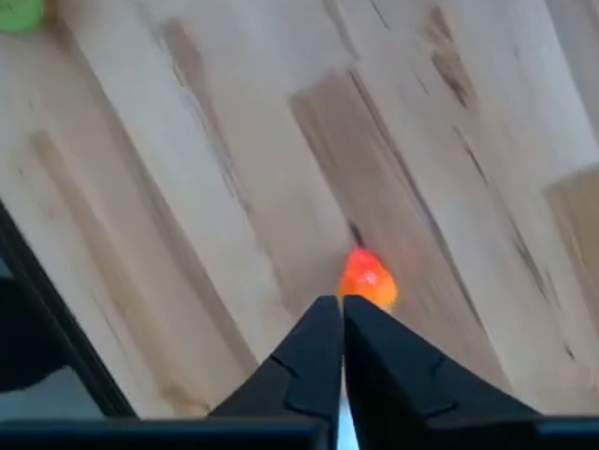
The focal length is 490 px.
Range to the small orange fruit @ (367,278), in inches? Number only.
10.1
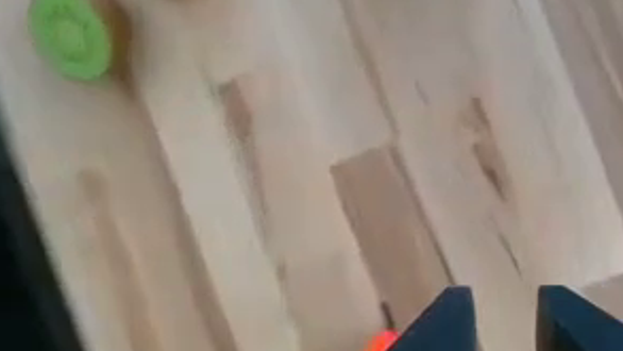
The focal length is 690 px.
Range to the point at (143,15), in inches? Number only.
16.1
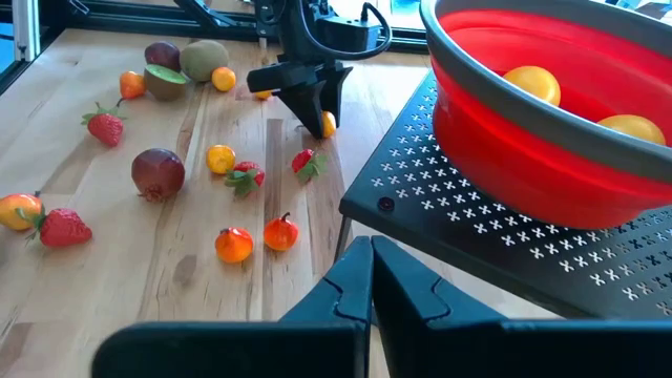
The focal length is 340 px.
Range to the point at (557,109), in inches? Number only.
5.0
